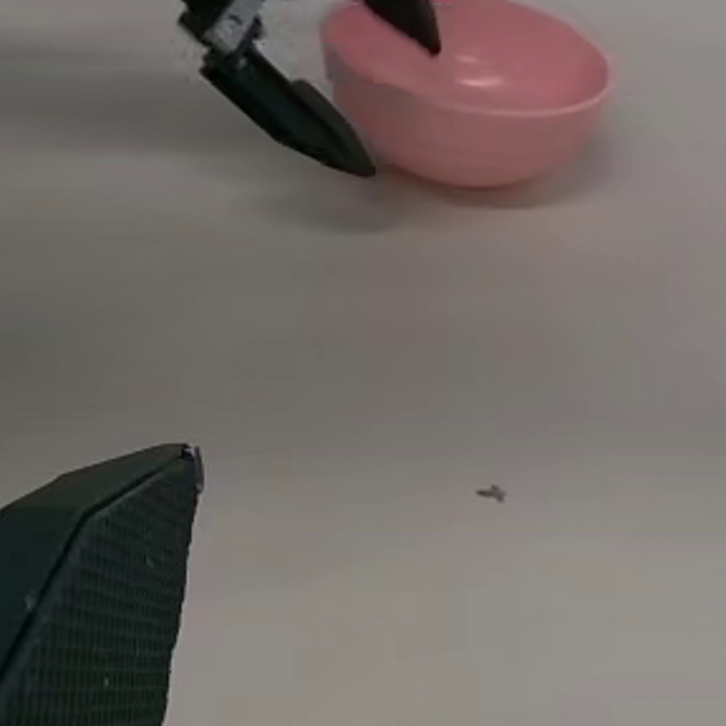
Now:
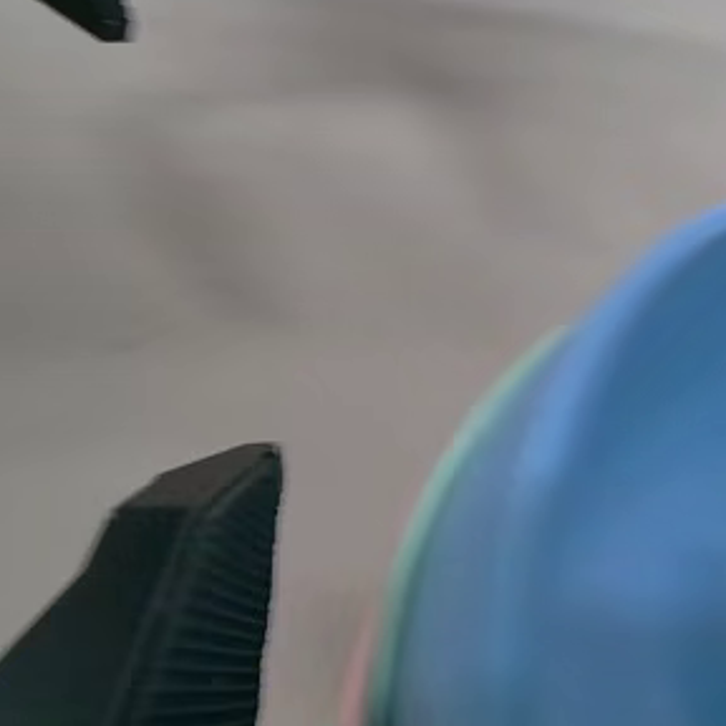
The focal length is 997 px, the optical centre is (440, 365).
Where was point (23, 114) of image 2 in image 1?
[29, 193]
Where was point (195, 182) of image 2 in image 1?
[156, 217]
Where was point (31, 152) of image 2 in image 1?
[42, 214]
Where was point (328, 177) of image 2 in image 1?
[242, 204]
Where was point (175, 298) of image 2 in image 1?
[161, 281]
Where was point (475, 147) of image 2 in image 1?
[335, 175]
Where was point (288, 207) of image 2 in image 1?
[221, 224]
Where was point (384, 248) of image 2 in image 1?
[289, 238]
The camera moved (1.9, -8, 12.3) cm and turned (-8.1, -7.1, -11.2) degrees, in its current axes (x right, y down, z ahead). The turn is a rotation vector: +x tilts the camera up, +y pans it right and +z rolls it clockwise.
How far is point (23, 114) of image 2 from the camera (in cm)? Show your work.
Same point in image 1: (29, 193)
Lens distortion: small
Without the rotation = (29, 193) rotated by (8.1, 7.1, 11.2) degrees = (208, -12)
Disparity in x = 208 − 23 = 185 px
Pixels from centre = 208 − 440 = -232 px
Depth = (focal length × move right − pixels from centre × move ahead) / disparity = (997 × 1.9 − (-232) × 12.3) / 185 = (1894.3 − (-2853.6)) / 185 = 4747.9 / 185 = 25.7 cm
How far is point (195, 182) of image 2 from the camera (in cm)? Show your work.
Same point in image 1: (156, 217)
Lens distortion: small
Without the rotation = (156, 217) rotated by (8.1, 7.1, 11.2) degrees = (326, 34)
Disparity in y = 34 − 182 = -148 px
Pixels from centre = 34 − 365 = -331 px
Depth = (focal length × move down − pixels from centre × move ahead) / disparity = (997 × (-8) − (-331) × 12.3) / (-148) = (-7976 − (-4071.3)) / (-148) = -3904.7 / (-148) = 26.4 cm
